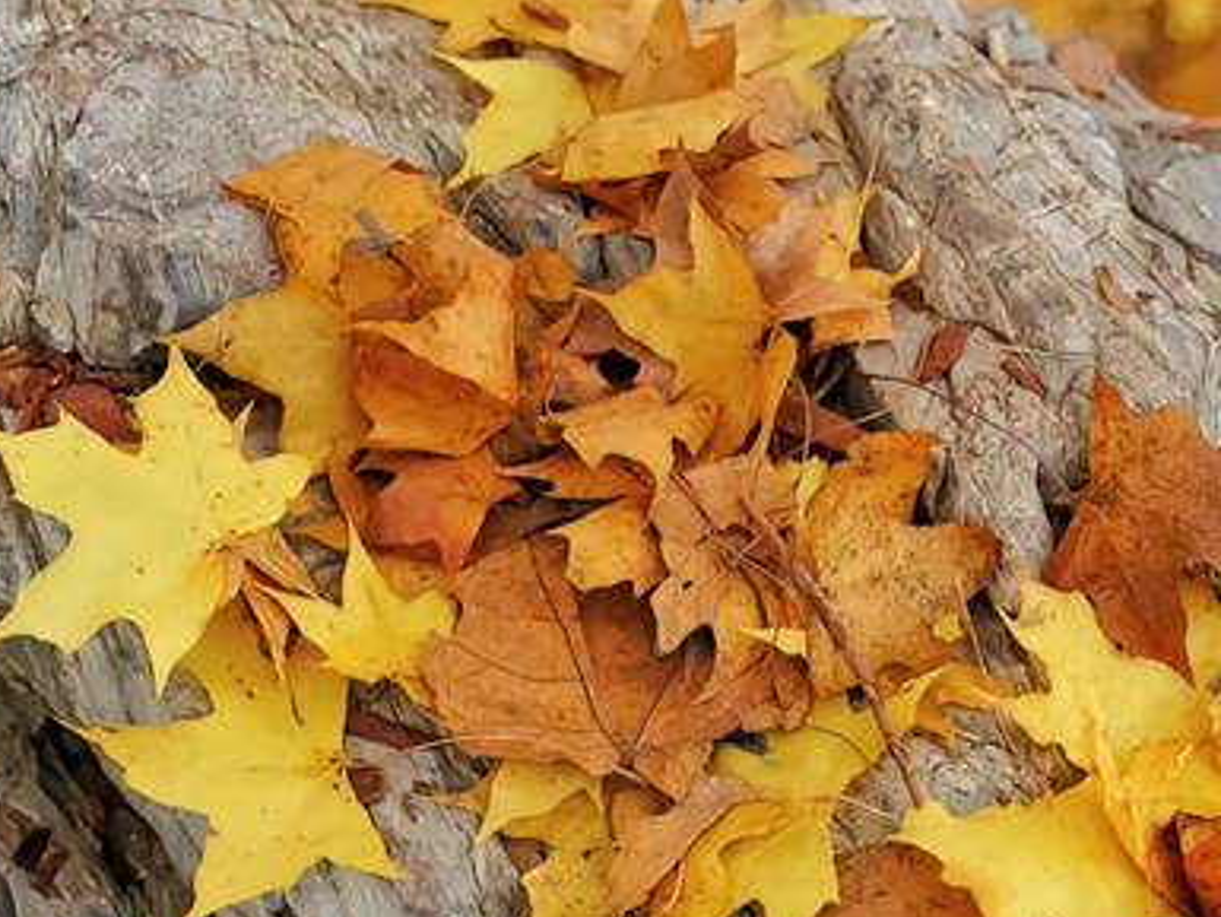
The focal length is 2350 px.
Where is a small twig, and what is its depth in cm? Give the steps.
Position in the image: (842, 645)
Edges: (750, 499), (924, 801)
Apparent size = sqrt((924 - 750)^2 + (801 - 499)^2) = 349 px
Actual size ≈ 10.6 cm
Depth = focal length * actual size / apparent size = 2350 * 10.6 / 349 = 71.4 cm
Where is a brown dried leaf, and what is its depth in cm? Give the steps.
Position in the image: (569, 674)
Edges: (461, 617), (708, 750)
Apparent size = sqrt((708 - 461)^2 + (750 - 617)^2) = 281 px
Actual size ≈ 8.6 cm
Depth = focal length * actual size / apparent size = 2350 * 8.6 / 281 = 71.9 cm
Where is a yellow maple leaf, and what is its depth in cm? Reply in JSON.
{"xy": [141, 518], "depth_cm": 71.3}
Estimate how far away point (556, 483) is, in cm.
73.6
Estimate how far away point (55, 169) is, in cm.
81.2
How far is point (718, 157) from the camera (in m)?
0.813
